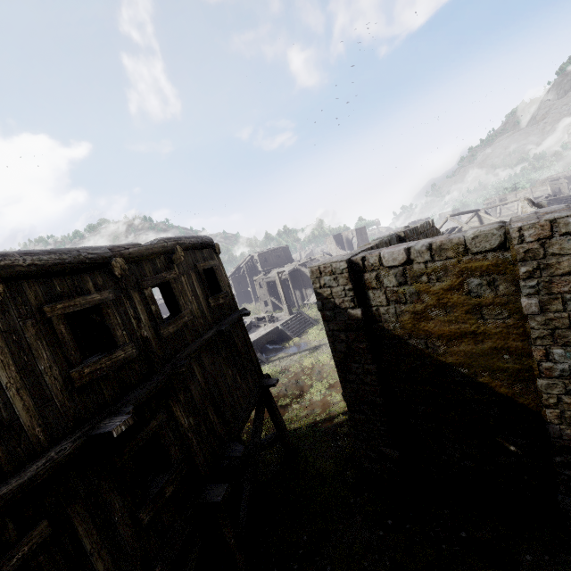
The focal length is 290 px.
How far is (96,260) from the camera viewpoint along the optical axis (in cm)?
562

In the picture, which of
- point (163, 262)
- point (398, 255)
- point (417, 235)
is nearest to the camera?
point (398, 255)

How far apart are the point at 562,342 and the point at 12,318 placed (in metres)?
9.06

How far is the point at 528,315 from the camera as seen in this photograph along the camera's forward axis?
5.38 m

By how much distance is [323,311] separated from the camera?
27.6ft

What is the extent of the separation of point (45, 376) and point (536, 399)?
9.08 metres

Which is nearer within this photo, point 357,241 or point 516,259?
point 516,259

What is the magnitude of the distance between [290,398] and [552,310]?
14838 millimetres

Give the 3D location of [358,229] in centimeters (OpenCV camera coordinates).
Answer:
(1413, -1083, 5547)

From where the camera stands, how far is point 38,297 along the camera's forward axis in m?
4.55

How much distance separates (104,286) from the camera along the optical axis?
571 centimetres

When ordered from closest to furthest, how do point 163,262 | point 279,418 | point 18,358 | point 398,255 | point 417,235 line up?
point 18,358, point 398,255, point 163,262, point 279,418, point 417,235

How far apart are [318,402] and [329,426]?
292 centimetres

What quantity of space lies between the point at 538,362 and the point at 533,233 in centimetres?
250

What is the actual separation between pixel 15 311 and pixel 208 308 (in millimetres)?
4885

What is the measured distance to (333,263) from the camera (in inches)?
305

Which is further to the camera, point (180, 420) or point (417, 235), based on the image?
point (417, 235)

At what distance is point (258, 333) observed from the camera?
2705cm

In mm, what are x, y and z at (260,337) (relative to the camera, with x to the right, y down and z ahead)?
(-2190, 4659, 25484)

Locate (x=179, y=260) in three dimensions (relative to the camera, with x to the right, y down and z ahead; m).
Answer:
(-2.98, -0.69, 8.04)

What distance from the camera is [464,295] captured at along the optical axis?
621 centimetres

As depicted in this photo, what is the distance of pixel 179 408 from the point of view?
650cm

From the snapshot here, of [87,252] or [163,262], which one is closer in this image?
[87,252]
